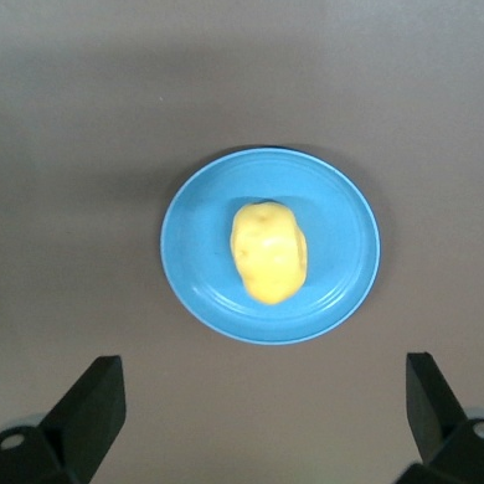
Is the light-blue plate's width under 0.08 metres?
No
At what distance from the camera does the light-blue plate appear?
About 0.430 metres
